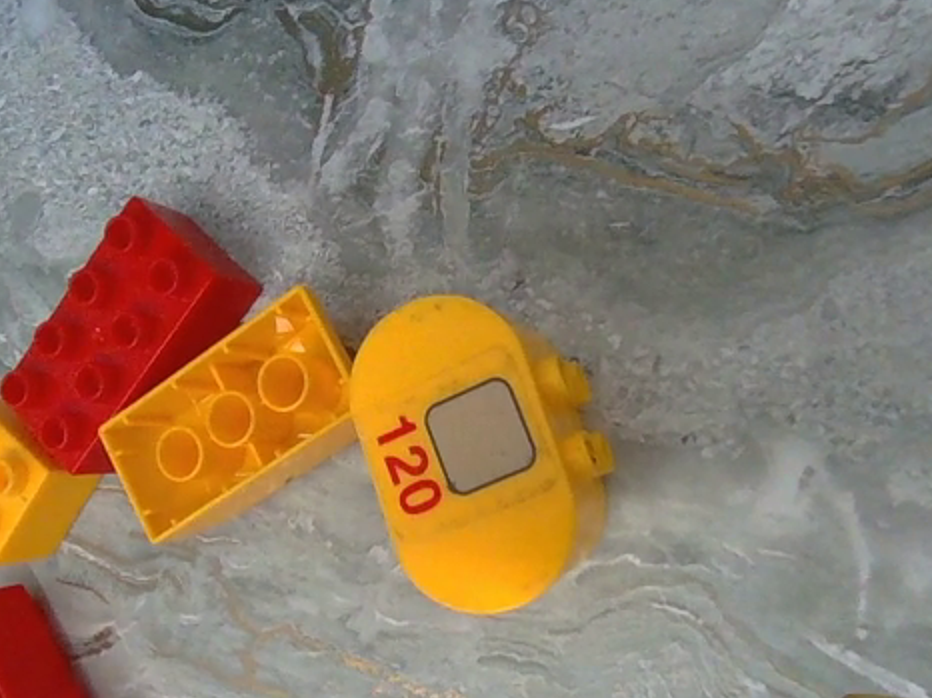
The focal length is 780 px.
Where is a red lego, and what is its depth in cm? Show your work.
Position in the image: (159, 293)
Endpoints: (33, 435), (205, 237)
Apparent span = √((205 - 33)² + (435 - 237)²) = 262 px
Real span ≈ 6.4 cm
Distance = focal length · real span / apparent span = 780 · 6.4 / 262 = 19.1 cm
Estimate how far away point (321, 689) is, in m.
0.196
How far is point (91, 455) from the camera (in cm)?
19.2
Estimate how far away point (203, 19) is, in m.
0.203
